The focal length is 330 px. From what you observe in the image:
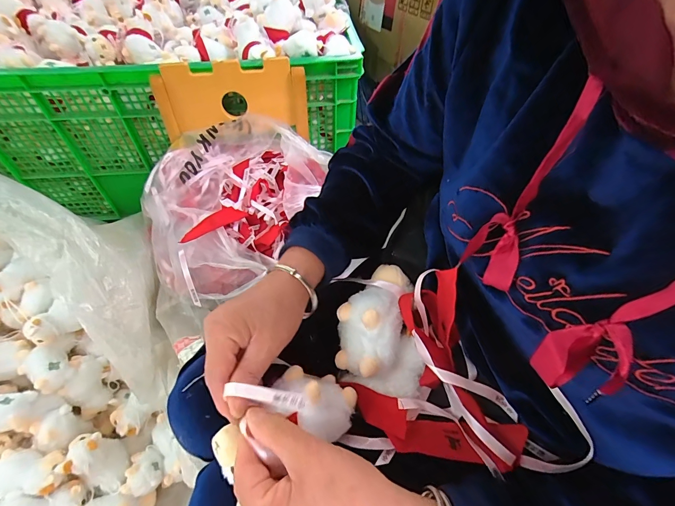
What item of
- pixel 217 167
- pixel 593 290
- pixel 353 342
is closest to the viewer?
pixel 593 290

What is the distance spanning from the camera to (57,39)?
0.681 meters

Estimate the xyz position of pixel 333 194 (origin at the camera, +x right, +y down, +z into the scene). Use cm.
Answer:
(-0.4, -6.6, 37.0)

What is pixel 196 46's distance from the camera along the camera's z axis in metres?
0.673

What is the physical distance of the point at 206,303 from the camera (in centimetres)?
62.5

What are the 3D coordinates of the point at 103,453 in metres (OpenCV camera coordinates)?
(-0.400, 0.344, 0.565)

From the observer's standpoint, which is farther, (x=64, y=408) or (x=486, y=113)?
(x=64, y=408)

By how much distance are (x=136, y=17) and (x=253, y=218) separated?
20.31 inches

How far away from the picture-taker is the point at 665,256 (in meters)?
0.173

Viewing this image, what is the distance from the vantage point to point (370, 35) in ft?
3.141

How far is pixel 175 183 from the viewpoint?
683mm

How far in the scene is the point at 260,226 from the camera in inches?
26.44

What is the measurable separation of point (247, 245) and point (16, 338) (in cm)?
47.0

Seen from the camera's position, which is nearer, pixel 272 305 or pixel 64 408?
pixel 272 305

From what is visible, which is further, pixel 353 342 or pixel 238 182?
pixel 238 182

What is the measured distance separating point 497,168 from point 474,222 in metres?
0.048

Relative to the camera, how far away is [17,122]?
66.7cm

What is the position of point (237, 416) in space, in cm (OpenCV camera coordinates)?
(-7.8, 12.7, 25.6)

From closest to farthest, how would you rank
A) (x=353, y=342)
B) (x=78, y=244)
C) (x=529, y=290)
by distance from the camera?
(x=529, y=290), (x=353, y=342), (x=78, y=244)

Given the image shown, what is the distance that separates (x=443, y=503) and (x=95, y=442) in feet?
2.014

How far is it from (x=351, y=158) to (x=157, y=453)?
623mm

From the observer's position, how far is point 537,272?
235 mm

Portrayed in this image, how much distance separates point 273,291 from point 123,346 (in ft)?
1.270
